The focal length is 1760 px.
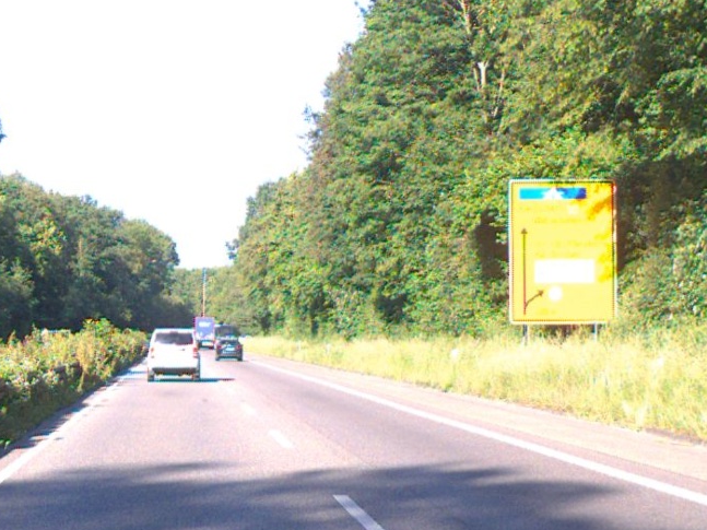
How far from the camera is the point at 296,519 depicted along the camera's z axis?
15.2m

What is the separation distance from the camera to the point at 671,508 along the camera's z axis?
16824 millimetres

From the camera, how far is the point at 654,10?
3794 centimetres

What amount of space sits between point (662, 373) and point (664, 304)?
16385 millimetres

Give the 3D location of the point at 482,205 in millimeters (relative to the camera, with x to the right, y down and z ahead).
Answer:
(4456, -1934, 62232)

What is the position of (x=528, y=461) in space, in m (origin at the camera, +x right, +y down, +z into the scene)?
(2.22, 2.41, 22.74)

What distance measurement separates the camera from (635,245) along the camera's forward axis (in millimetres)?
54597

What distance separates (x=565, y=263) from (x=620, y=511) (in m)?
36.5

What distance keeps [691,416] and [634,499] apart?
11685 millimetres

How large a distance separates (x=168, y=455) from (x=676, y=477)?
6.79 meters

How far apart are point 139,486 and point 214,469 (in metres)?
2.74

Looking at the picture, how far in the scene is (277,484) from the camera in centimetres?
1877

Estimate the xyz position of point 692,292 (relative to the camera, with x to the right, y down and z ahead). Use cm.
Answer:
(828, 66, 4409)

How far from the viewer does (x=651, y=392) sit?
32006 mm

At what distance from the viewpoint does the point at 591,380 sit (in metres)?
37.7

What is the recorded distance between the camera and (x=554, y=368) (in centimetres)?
4040

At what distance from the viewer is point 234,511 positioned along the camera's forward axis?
621 inches
